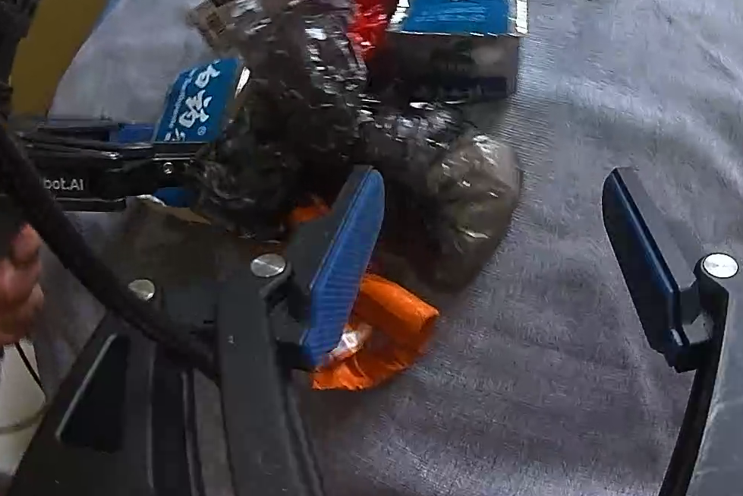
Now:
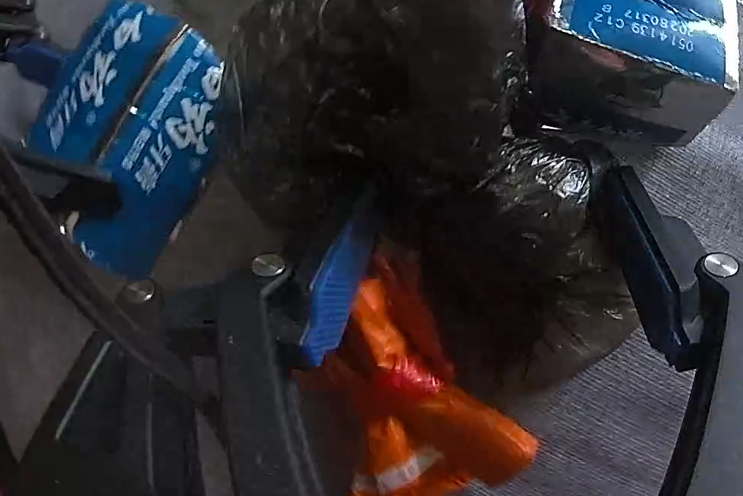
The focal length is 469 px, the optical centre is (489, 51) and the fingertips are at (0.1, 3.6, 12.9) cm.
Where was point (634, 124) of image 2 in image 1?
[471, 82]
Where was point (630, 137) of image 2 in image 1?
[476, 93]
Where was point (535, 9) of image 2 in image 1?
[378, 30]
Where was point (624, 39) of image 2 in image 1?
[437, 27]
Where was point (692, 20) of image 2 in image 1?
[488, 2]
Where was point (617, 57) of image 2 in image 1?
[431, 37]
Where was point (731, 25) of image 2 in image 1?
out of view
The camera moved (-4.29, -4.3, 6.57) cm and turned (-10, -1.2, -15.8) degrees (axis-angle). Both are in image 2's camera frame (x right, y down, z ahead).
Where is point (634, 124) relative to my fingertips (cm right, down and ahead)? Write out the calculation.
Same point in image 1: (471, 82)
Lens distortion: small
With the camera's turn undone = (471, 82) rotated by (10, 1.2, 15.8) degrees = (484, -4)
Disparity in x = 484 - 634 = -150 px
Pixels from centre = 484 - 489 = -5 px
Depth = (focal length * move right - pixels from centre * move ahead) / disparity = (469 * (-4.29) - (-5) * 6.57) / (-150) = (-2012.01 - (-32.85)) / (-150) = -1979.16 / (-150) = 13.2 cm
Right of the camera: about 4.3 cm
Down from the camera: about 2.2 cm
From the fingertips = (right, down, depth) - fingertips = (4.3, 2.2, 13.2) - (0.1, 3.6, 12.9) = (4.2, -1.4, 0.3) cm
Would closing now pinch that exact spot? maybe
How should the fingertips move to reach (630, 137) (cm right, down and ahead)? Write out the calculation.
Same point in image 1: (476, 93)
Lens distortion: small
With the camera's turn undone = (476, 93) rotated by (10, 1.2, 15.8) degrees = (486, 8)
Disparity in x = 486 - 630 = -144 px
Pixels from centre = 486 - 489 = -3 px
Depth = (focal length * move right - pixels from centre * move ahead) / disparity = (469 * (-4.29) - (-3) * 6.57) / (-144) = (-2012.01 - (-19.71)) / (-144) = -1992.3 / (-144) = 13.8 cm
Right of the camera: about 4.3 cm
Down from the camera: about 2.6 cm
From the fingertips = (right, down, depth) - fingertips = (4.3, 2.6, 13.8) - (0.1, 3.6, 12.9) = (4.2, -1.0, 0.9) cm
Would closing now pinch that exact spot? maybe
